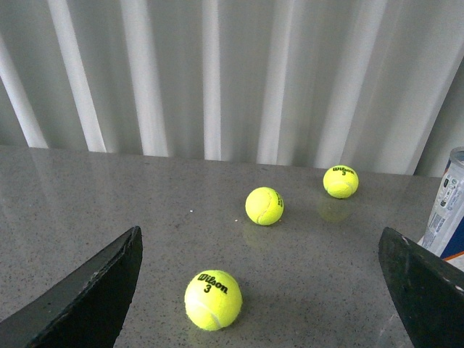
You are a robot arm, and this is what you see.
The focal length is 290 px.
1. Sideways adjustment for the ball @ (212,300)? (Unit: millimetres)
31 millimetres to the left
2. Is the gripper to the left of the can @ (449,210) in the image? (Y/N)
Y
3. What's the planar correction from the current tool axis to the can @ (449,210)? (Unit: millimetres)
244 millimetres to the right, 129 millimetres down
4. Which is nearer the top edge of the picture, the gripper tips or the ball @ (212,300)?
the gripper tips
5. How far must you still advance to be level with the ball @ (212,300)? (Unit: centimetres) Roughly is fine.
13 centimetres
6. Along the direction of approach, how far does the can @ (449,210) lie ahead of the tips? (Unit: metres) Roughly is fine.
0.19 metres
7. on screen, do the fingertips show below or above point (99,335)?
above
